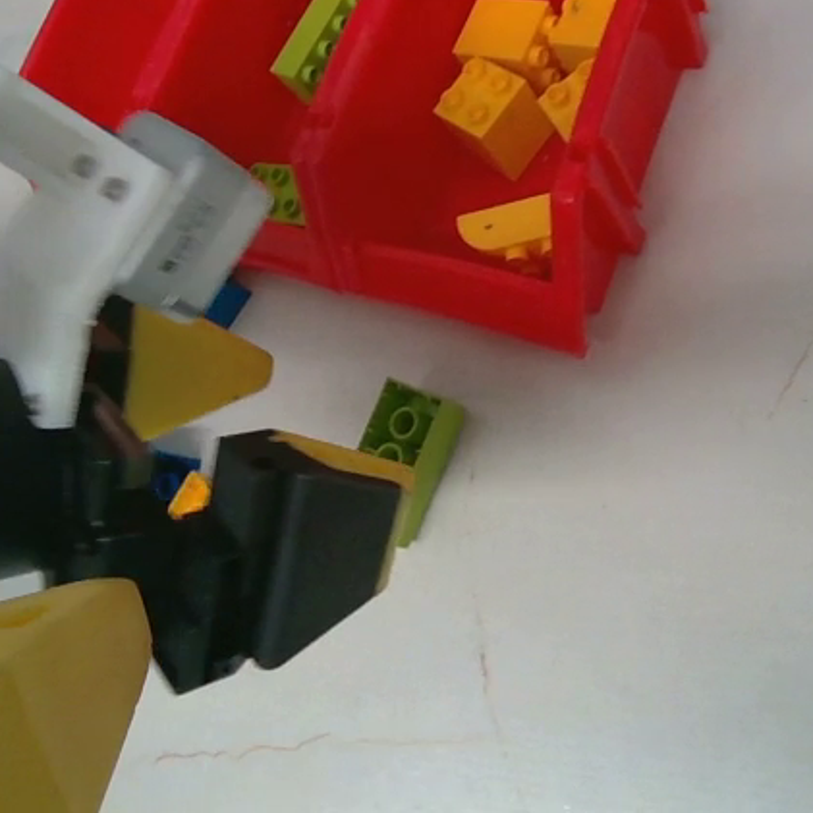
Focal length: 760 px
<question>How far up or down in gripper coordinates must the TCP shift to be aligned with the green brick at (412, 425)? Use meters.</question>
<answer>0.104 meters down.</answer>
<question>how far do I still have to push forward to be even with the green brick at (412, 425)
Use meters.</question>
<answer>0.208 meters.</answer>
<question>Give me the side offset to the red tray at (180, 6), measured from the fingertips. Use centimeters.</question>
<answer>17.0 centimeters left.</answer>
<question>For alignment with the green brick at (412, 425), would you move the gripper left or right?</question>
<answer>Left.</answer>
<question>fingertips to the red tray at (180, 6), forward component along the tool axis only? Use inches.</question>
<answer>13.5 inches.</answer>
